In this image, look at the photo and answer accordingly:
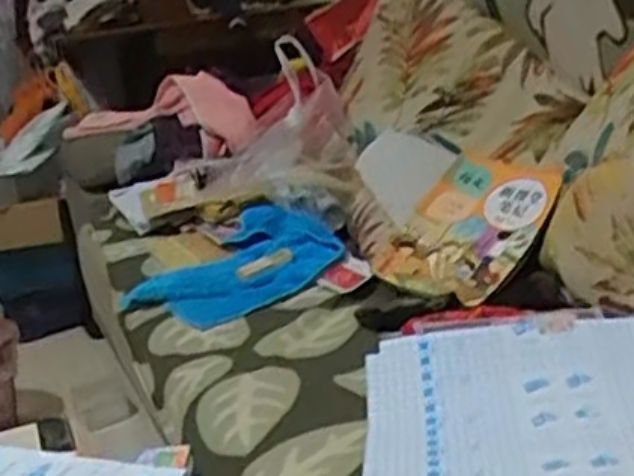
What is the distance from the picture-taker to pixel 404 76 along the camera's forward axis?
5.445ft

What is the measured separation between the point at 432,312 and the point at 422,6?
0.775 metres

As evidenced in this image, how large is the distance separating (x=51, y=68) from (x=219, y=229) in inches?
40.00

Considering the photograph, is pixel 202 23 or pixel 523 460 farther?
pixel 202 23

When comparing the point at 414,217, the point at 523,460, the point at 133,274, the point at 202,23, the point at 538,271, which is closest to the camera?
the point at 523,460

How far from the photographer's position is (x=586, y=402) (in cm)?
90.3

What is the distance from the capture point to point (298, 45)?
1799 mm

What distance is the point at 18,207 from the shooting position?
2292mm

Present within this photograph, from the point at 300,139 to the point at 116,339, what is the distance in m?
0.522

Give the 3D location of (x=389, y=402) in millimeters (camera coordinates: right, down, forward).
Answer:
(77, 176, 943)

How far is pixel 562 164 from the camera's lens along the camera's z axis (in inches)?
49.47

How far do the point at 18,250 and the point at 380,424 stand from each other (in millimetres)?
1643

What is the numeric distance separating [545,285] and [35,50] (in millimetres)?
1712

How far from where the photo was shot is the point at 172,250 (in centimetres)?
159.0

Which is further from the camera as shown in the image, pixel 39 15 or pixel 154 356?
pixel 39 15

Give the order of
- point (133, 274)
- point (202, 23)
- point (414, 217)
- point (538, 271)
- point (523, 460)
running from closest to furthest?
point (523, 460) < point (538, 271) < point (414, 217) < point (133, 274) < point (202, 23)

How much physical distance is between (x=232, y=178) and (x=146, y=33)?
949 mm

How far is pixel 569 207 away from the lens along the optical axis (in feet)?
3.751

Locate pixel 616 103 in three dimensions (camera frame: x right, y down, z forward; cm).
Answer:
(39.8, -17.9, 117.6)

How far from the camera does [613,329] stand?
3.181 ft

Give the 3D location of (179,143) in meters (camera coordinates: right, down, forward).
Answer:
(-0.294, -0.202, 1.896)

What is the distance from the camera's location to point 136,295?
1390mm

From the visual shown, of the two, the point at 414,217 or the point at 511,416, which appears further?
the point at 414,217
